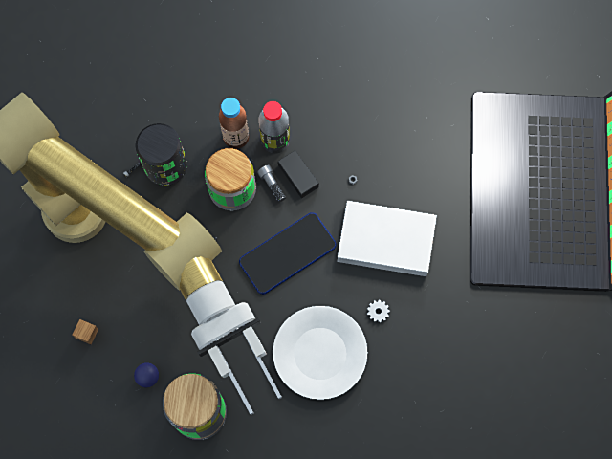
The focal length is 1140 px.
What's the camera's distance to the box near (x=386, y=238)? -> ~1.90 m.
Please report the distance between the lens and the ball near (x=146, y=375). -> ~1.83 m.
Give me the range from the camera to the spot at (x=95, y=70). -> ~2.02 m.
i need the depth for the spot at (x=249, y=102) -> ~2.00 m.
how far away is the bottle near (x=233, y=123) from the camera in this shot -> ~1.88 m.
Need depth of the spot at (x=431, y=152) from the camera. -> ~1.98 m.
